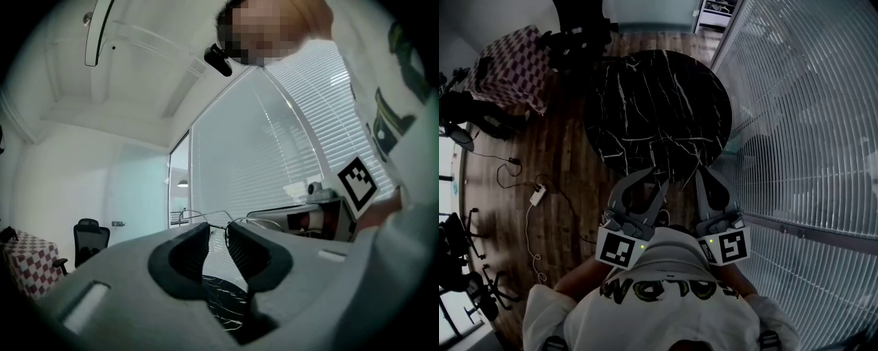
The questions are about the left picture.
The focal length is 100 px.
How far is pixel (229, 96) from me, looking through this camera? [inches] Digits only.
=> 34.1
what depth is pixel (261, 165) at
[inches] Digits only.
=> 22.4
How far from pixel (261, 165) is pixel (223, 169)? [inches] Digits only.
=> 11.8
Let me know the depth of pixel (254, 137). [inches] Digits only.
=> 24.5
